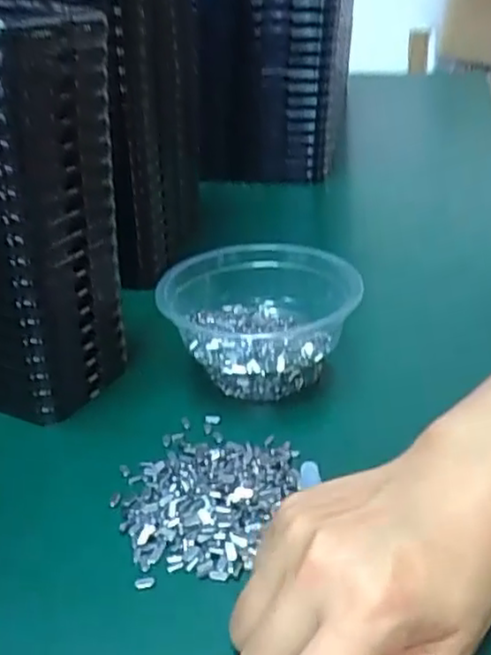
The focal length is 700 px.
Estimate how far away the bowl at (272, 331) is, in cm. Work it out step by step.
Edge pixels: (155, 296), (363, 296)
True size ≈ 12.1 cm
Size in pixels = 363 − 155 = 208 px
Distance from the camera = focal length × true size ÷ size in pixels = 700 × 12.1 ÷ 208 = 40.7 cm
